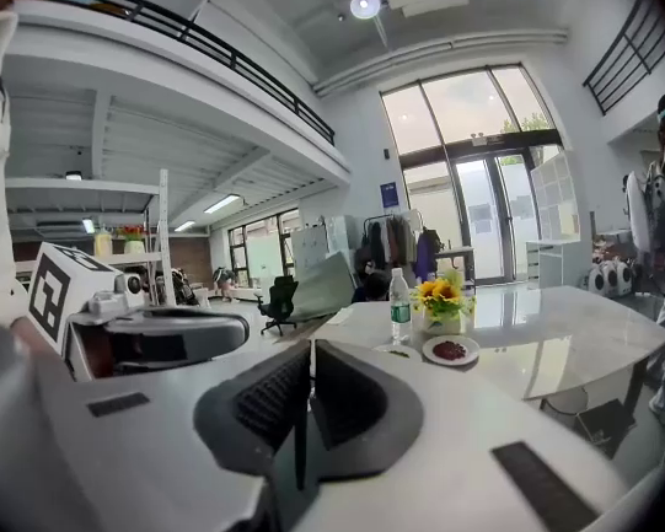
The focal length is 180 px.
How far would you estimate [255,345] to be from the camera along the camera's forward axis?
2.70 meters

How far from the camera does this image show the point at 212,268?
546.5 cm

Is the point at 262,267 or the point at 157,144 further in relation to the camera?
the point at 262,267

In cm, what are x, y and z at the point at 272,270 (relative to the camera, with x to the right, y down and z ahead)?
(-172.3, 15.8, 512.5)

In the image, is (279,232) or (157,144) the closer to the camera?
(157,144)

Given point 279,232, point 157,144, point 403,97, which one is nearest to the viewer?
point 157,144

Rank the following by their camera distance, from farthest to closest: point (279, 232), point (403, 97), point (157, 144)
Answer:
1. point (279, 232)
2. point (403, 97)
3. point (157, 144)

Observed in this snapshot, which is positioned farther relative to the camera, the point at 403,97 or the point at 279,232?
the point at 279,232

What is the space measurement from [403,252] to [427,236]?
48.7cm

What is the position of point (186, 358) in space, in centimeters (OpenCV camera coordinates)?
(-8.7, 5.9, 8.8)

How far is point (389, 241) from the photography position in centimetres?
306.3

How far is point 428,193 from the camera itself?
10.707 ft

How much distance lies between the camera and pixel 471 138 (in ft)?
8.73

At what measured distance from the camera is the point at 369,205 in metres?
3.53

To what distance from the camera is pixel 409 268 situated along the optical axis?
311.2 centimetres

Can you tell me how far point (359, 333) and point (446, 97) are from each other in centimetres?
479.9

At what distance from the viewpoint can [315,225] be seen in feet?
12.25

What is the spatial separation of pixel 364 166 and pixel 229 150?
2.58m

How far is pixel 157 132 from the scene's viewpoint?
120.1 cm

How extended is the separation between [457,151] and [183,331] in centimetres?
433.8

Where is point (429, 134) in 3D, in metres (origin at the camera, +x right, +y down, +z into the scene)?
(2.016, -2.560, 2.984)

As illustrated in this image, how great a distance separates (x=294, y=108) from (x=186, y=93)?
7.067ft

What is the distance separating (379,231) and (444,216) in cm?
135.7
